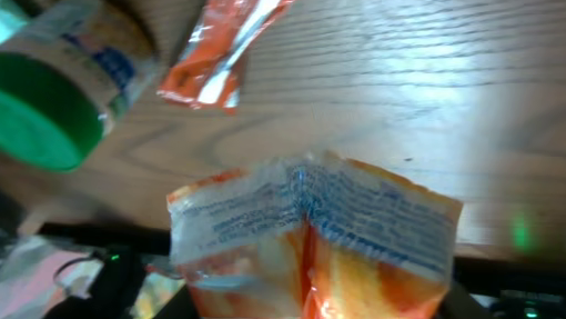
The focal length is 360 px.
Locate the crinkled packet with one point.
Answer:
[311,237]

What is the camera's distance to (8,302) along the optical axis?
0.96 meters

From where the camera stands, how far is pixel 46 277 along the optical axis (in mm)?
1002

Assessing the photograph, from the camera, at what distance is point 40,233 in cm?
63.8

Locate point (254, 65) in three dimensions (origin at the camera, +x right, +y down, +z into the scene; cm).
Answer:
(-1.7, -5.8, 22.0)

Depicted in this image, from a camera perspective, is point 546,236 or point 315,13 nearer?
point 315,13

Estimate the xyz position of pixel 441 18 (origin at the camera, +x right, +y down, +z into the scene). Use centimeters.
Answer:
(7.5, -6.7, 16.2)

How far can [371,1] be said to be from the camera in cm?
16.7

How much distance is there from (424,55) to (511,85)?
4.8cm

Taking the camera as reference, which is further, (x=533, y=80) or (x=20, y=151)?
(x=20, y=151)

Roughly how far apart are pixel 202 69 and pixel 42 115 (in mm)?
77

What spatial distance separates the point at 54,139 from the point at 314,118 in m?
0.15

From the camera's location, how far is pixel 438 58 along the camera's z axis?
0.587ft

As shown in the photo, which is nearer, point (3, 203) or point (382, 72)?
point (382, 72)

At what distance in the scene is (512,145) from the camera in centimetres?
20.8

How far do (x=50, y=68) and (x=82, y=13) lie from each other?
0.04 meters

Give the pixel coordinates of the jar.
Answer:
[46, 100]

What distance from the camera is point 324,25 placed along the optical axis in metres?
0.18

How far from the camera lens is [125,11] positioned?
0.715ft
